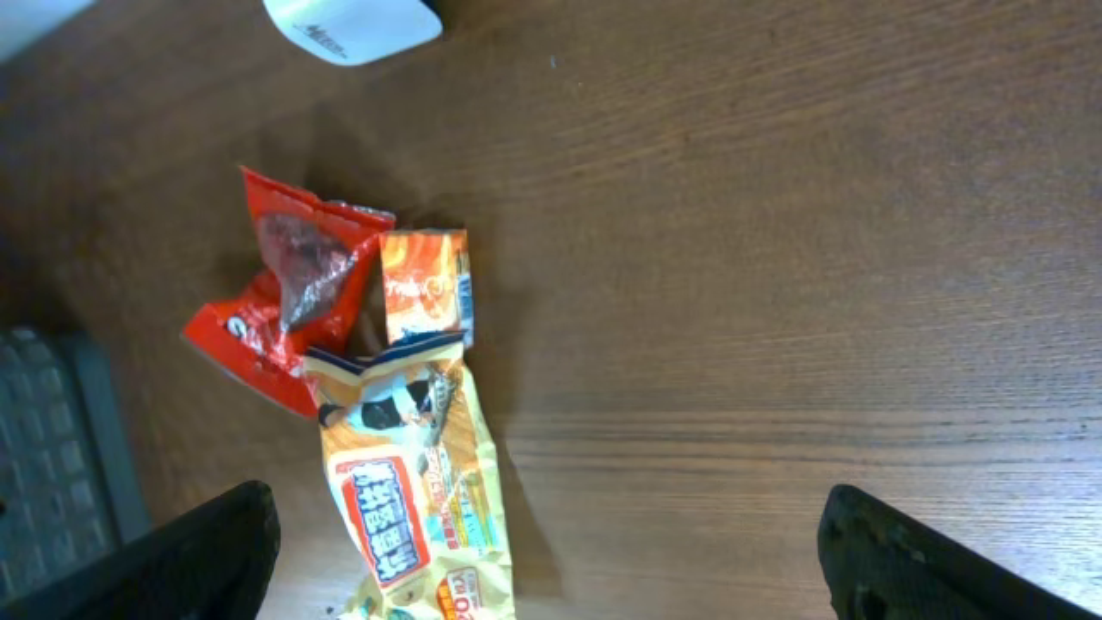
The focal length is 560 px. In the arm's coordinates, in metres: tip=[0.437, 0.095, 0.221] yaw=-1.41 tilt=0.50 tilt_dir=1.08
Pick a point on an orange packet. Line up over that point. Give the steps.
Orange packet: pixel (426, 260)
Where the gripper would land: (717, 322)
Error right in the picture ≈ -0.165 m
Error up in the picture ≈ 0.030 m
Picture right, in the arm's axes = (cos(yaw), sin(yaw)) = (cos(-1.41), sin(-1.41)) = (0.160, -0.987)
Picture up, in the arm's axes = (-sin(yaw), cos(yaw)) = (0.987, 0.160)
Move = error right · picture right + error up · picture up = -0.165 · (0.160, -0.987) + 0.030 · (0.987, 0.160) = (0.003, 0.168) m
New position = tip + move = (0.437, 0.095) + (0.003, 0.168) = (0.440, 0.263) m
Length of the move = √(0.003² + 0.168²) = 0.168 m
Lined up before the move (within 0.02 m)? 0.168 ≥ 0.02, so no
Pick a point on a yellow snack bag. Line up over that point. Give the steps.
Yellow snack bag: pixel (407, 445)
Where the gripper would land: (717, 322)
Error right in the picture ≈ -0.171 m
Error up in the picture ≈ -0.081 m
Picture right, in the arm's axes = (cos(yaw), sin(yaw)) = (cos(-1.41), sin(-1.41)) = (0.160, -0.987)
Picture up, in the arm's axes = (-sin(yaw), cos(yaw)) = (0.987, 0.160)
Move = error right · picture right + error up · picture up = -0.171 · (0.160, -0.987) + (-0.081) · (0.987, 0.160) = (-0.107, 0.156) m
New position = tip + move = (0.437, 0.095) + (-0.107, 0.156) = (0.330, 0.251) m
Length of the move = √((-0.107)² + 0.156²) = 0.189 m
Lined up before the move (within 0.02 m)? 0.189 ≥ 0.02, so no
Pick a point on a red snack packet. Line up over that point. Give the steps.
Red snack packet: pixel (293, 312)
Where the gripper would land: (717, 322)
Error right in the picture ≈ -0.258 m
Error up in the picture ≈ -0.005 m
Picture right, in the arm's axes = (cos(yaw), sin(yaw)) = (cos(-1.41), sin(-1.41)) = (0.160, -0.987)
Picture up, in the arm's axes = (-sin(yaw), cos(yaw)) = (0.987, 0.160)
Move = error right · picture right + error up · picture up = -0.258 · (0.160, -0.987) + (-0.005) · (0.987, 0.160) = (-0.046, 0.254) m
New position = tip + move = (0.437, 0.095) + (-0.046, 0.254) = (0.391, 0.349) m
Length of the move = √((-0.046)² + 0.254²) = 0.258 m
Lined up before the move (within 0.02 m)? 0.258 ≥ 0.02, so no
